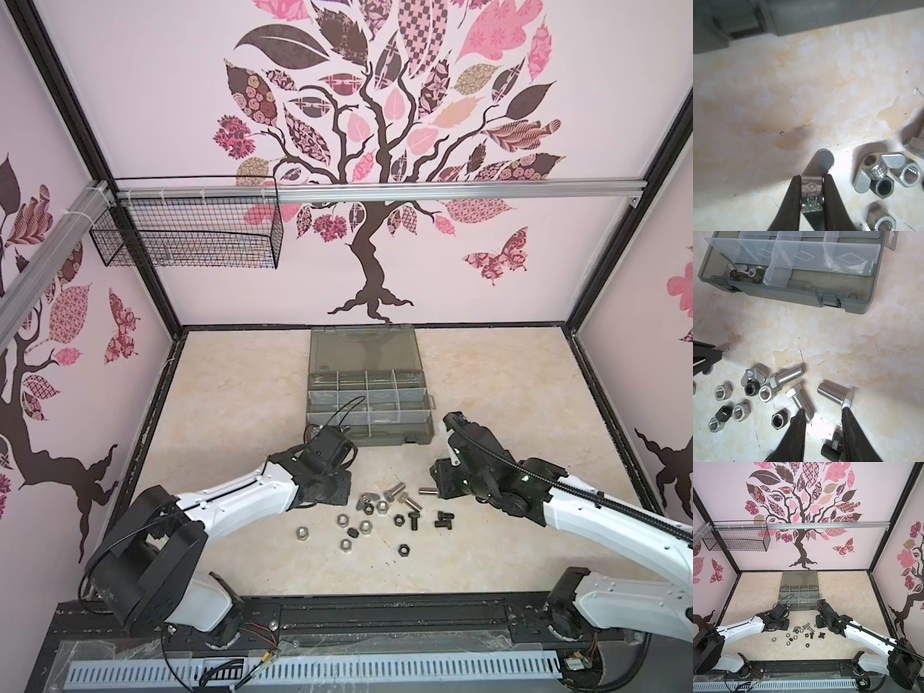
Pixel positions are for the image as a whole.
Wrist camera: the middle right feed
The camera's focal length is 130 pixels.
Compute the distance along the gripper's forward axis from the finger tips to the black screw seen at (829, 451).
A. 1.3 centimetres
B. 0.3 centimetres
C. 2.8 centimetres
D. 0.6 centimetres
C. 2.8 centimetres
